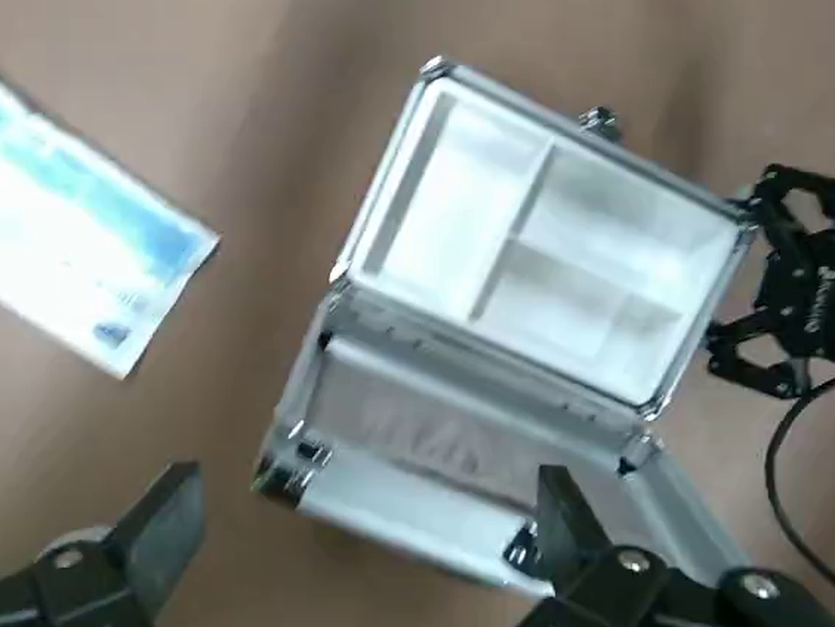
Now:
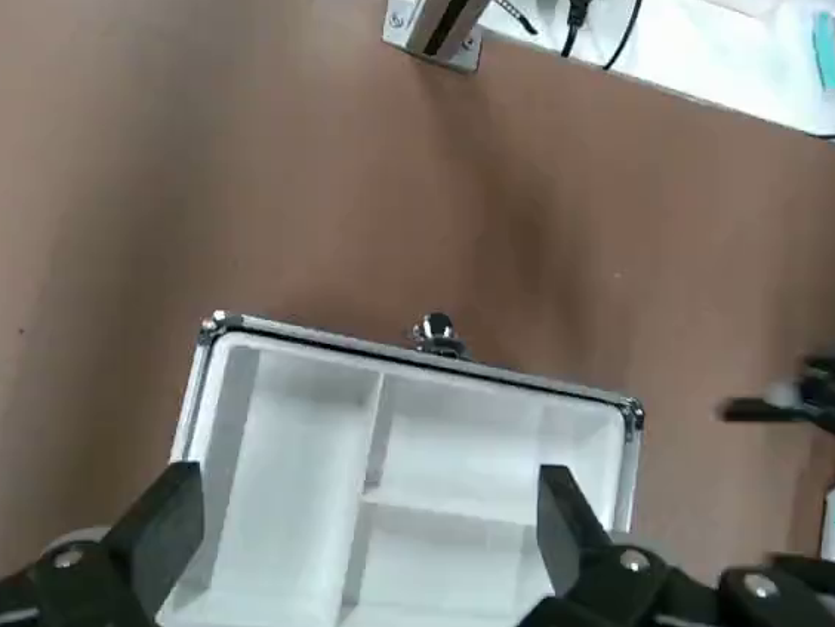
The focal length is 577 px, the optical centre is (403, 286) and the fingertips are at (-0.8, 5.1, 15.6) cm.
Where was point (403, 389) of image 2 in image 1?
[562, 157]
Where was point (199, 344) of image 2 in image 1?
[419, 79]
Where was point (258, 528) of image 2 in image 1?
[425, 236]
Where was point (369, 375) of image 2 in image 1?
[539, 139]
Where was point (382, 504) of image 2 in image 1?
[521, 244]
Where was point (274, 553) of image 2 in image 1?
[435, 258]
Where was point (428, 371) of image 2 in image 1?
[586, 148]
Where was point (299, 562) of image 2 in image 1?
[451, 269]
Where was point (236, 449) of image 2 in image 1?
[421, 173]
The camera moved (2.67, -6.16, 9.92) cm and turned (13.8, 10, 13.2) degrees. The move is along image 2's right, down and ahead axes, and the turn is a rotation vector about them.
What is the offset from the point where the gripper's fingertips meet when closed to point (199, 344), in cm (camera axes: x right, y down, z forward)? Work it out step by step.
Match in image 1: (419, 79)
Lens distortion: small
Without the rotation = (419, 79) rotated by (-13.8, -10, -13.2) degrees = (289, 236)
Parallax in y = 236 - 344 = -108 px
Pixels from centre = 236 - 286 = -50 px
Depth = (focal length * move down - pixels from centre * move ahead) / parallax = (577 * (-6.16) - (-50) * 9.92) / (-108) = (-3554.32 - (-496)) / (-108) = -3058.32 / (-108) = 28.3 cm
Right of the camera = (x - centre x) * depth / focal length = (199 - 403) * 28.3 / 577 = -10.0 cm
Down from the camera = (y - centre y) * depth / focal length = (344 - 286) * 28.3 / 577 = 2.8 cm
From the fingertips = (right, down, depth) - fingertips = (-10.0, 2.8, 28.3) - (-0.8, 5.1, 15.6) = (-9.2, -2.3, 12.7) cm
If I closed now, would that point be between the fingertips? no
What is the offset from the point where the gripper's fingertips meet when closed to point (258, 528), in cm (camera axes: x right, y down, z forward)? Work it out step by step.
Match in image 1: (425, 236)
Lens distortion: small
Without the rotation = (425, 236) rotated by (-13.8, -10, -13.2) degrees = (328, 383)
Parallax in y = 383 - 528 = -145 px
Pixels from centre = 383 - 286 = 97 px
Depth = (focal length * move down - pixels from centre * move ahead) / parallax = (577 * (-6.16) - 97 * 9.92) / (-145) = (-3554.32 - 962.24) / (-145) = -4516.56 / (-145) = 31.1 cm
Right of the camera = (x - centre x) * depth / focal length = (258 - 403) * 31.1 / 577 = -7.8 cm
Down from the camera = (y - centre y) * depth / focal length = (528 - 286) * 31.1 / 577 = 13.0 cm
From the fingertips = (right, down, depth) - fingertips = (-7.8, 13.0, 31.1) - (-0.8, 5.1, 15.6) = (-7.0, 7.9, 15.5) cm
If I closed now, would that point be between the fingertips? no
